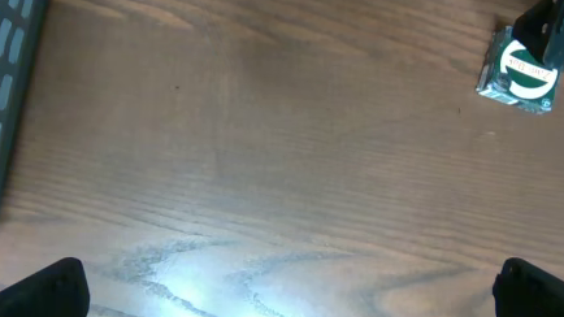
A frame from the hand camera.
Relative to the end effector, the small green Zam-Buk box at <516, 82> falls on the right.
Moving straight along its axis, the tool tip reaches the level of the small green Zam-Buk box at <516, 82> after 29cm.
